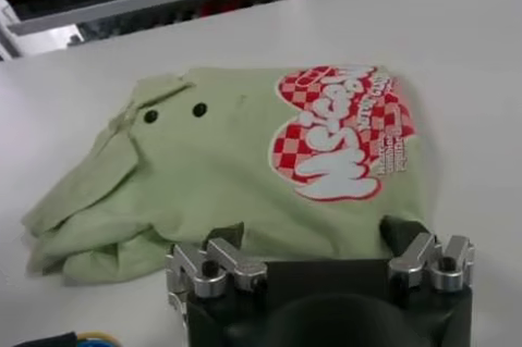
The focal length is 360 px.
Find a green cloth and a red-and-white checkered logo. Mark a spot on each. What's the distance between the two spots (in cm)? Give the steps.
Green cloth: at (252, 148), depth ~ 27.6 cm
Red-and-white checkered logo: at (349, 132), depth ~ 26.7 cm
Offset in the image plane ~ 7.4 cm
Depth offset = 27.6 - 26.7 = 0.9 cm
Straight-line distance = sqrt(offset in the image plane**2 + depth offset**2) = sqrt(7.4**2 + 0.9**2) = 7.5 cm
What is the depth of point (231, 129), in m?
0.291
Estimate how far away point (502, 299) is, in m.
0.192
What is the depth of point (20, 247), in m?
0.302
